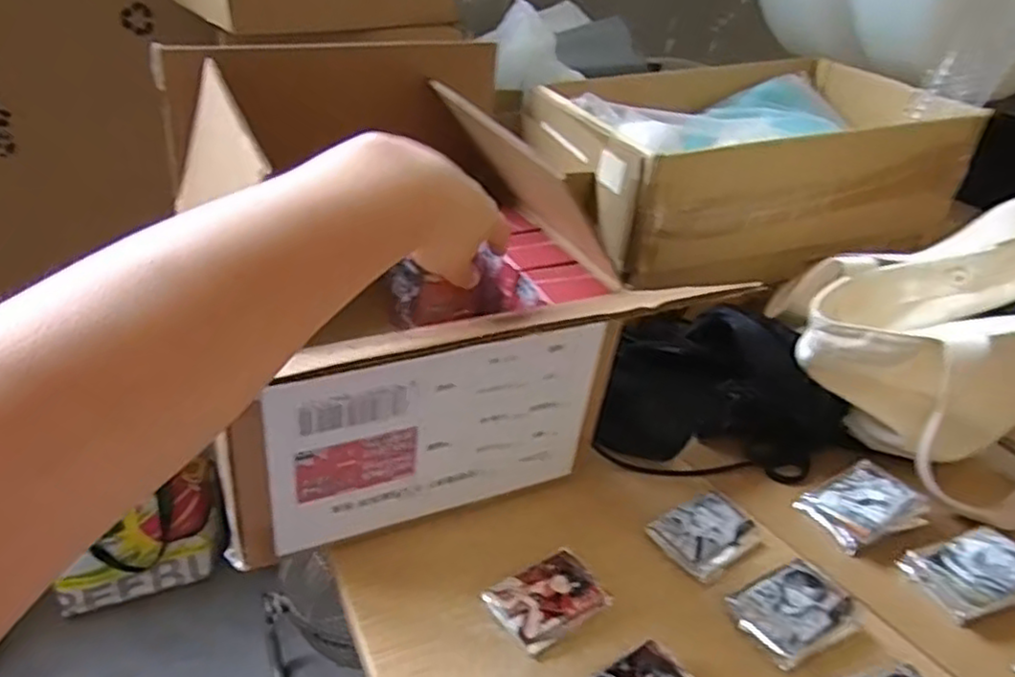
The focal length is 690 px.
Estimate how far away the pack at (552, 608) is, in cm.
56.1
